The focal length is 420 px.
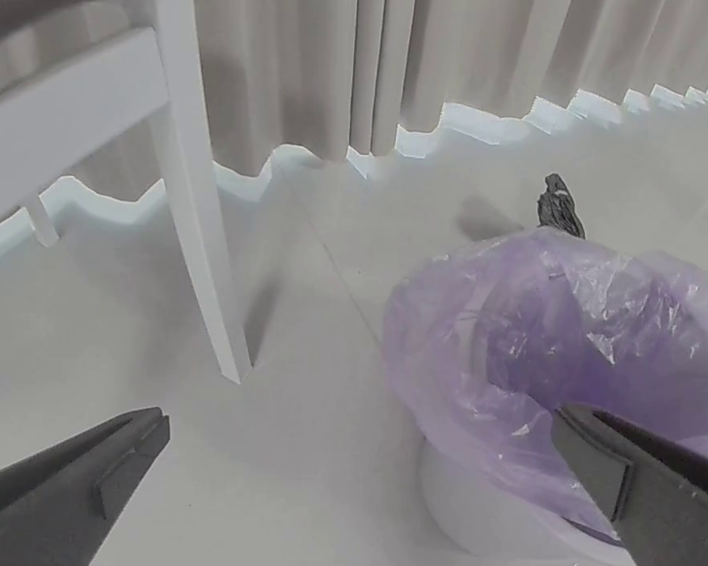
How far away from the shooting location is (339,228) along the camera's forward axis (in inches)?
25.13

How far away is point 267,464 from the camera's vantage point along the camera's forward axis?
1.387 ft

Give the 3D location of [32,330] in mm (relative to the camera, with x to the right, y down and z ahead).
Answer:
(-420, 78, 470)

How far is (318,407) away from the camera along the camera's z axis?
467 mm

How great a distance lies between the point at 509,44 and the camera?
2.330 ft

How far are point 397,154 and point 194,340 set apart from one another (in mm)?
501

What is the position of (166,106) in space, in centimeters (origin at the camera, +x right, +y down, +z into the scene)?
(-9.8, -8.9, 19.3)

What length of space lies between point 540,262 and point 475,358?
103mm

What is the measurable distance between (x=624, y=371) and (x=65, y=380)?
1.908 feet

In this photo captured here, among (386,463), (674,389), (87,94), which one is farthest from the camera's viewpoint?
(386,463)

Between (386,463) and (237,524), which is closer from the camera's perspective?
(237,524)

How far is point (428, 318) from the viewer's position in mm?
263

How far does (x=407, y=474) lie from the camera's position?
43.0 cm

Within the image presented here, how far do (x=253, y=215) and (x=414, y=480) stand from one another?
1.432 feet

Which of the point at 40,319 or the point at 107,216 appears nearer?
the point at 40,319

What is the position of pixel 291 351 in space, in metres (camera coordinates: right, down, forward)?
(-0.075, 0.084, 0.505)

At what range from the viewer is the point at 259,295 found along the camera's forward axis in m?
0.548

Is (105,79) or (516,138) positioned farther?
(516,138)

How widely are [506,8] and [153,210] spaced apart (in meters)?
0.739

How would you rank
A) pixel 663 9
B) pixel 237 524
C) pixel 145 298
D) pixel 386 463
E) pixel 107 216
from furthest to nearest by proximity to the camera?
pixel 663 9 → pixel 107 216 → pixel 145 298 → pixel 386 463 → pixel 237 524

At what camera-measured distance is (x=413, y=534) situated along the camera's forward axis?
1.287 feet

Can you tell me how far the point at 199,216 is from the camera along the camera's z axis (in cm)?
25.9

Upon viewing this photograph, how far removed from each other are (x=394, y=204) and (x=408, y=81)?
0.234m
